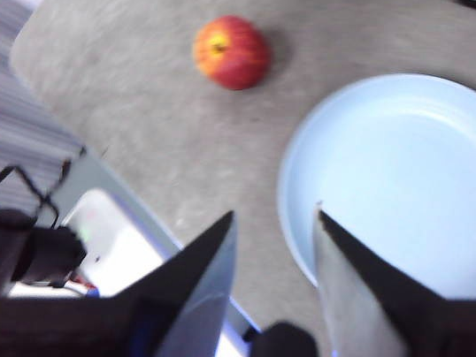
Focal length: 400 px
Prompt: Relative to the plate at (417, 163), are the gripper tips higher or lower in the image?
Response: lower

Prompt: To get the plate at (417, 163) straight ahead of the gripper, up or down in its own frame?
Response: down

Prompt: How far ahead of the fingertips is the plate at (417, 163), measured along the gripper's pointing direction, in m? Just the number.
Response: 0.190

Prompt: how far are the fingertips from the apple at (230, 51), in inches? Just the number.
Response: 10.8

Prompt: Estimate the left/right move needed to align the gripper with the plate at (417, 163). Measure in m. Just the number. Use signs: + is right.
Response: 0.117

